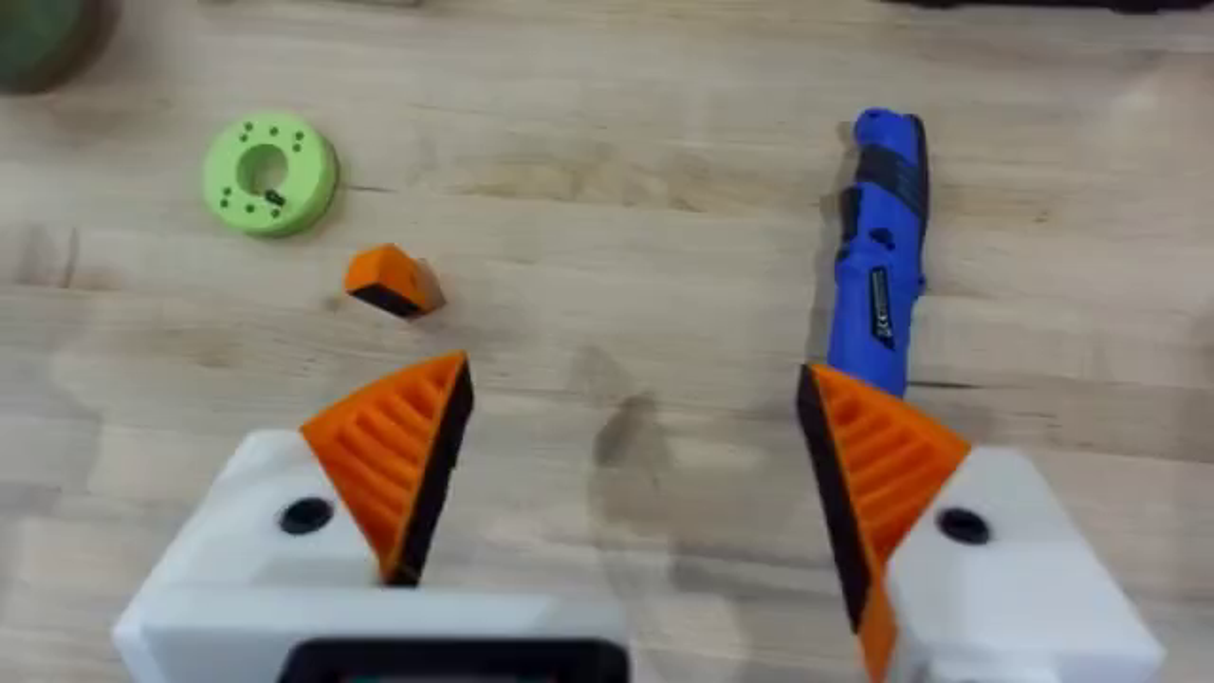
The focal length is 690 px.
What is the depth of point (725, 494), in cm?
44.3
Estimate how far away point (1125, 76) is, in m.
0.467
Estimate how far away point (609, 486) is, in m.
0.449
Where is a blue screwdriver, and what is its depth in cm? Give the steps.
Location: (877, 247)
Edge pixels: (840, 247), (920, 255)
Apparent span = sqrt((920 - 840)^2 + (255 - 247)^2) = 80 px
Physical span: about 4.7 cm
Distance from the camera = focal length * physical span / apparent span = 690 * 4.7 / 80 = 40.5 cm
